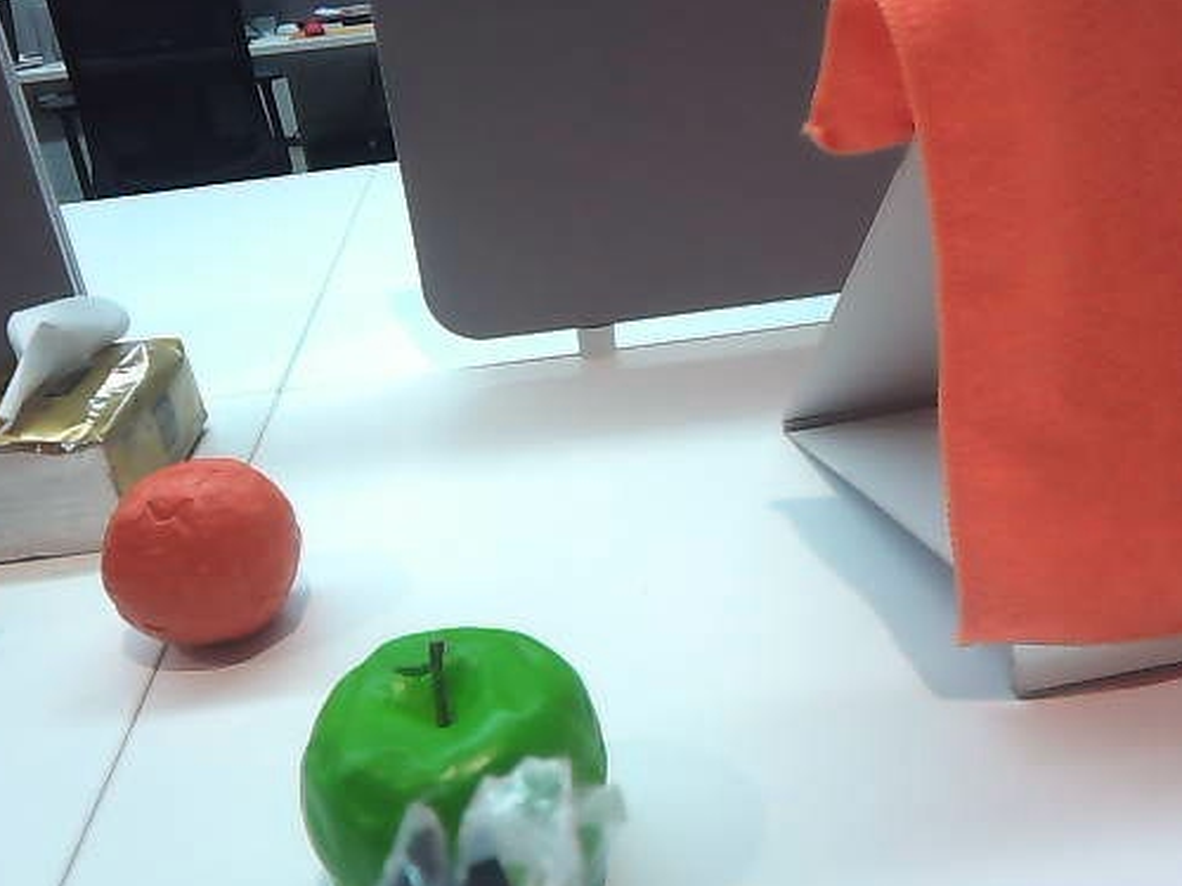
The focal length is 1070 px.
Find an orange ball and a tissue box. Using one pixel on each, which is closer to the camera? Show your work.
Orange ball: pixel (199, 551), depth ≈ 38.9 cm
Tissue box: pixel (46, 457), depth ≈ 48.6 cm
Compare the depths: 38.9 < 48.6
Closer to the camera: orange ball
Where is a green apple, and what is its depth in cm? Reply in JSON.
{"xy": [452, 764], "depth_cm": 25.4}
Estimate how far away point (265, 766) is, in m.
0.359
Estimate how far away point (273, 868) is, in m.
0.318
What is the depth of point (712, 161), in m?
0.612
